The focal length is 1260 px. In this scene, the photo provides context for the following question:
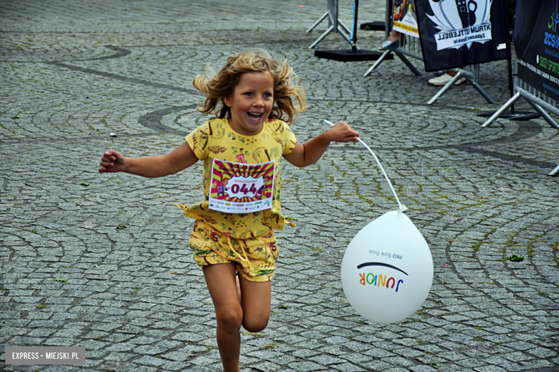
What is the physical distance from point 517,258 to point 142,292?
2.82 meters

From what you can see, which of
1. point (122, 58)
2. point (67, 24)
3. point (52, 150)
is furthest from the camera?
point (67, 24)

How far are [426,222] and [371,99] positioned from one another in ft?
30.6

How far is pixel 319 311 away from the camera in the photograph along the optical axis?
7742 millimetres

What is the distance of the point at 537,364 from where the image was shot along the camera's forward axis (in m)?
6.57

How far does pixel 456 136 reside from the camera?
16.0 meters

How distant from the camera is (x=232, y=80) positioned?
19.7 ft

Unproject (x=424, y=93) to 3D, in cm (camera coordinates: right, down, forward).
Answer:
(240, -154, 2080)

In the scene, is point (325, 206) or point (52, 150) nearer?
point (325, 206)

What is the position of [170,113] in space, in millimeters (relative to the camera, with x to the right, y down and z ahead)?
(-1510, -1011, 17453)

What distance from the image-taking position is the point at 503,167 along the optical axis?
13.6 meters

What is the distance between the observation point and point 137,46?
89.6ft

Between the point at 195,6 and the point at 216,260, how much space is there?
3692 centimetres

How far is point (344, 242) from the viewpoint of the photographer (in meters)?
9.76

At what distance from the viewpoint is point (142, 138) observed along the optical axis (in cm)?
1501

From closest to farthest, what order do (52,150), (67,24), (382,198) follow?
(382,198), (52,150), (67,24)

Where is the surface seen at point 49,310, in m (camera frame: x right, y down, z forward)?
(-1.37, 0.75, 7.50)

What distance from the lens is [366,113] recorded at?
59.0 ft

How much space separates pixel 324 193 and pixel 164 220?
203 centimetres

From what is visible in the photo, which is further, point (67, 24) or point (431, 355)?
point (67, 24)

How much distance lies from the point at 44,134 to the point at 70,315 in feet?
26.6

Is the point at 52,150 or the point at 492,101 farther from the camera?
the point at 492,101

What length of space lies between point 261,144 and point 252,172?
0.49 ft
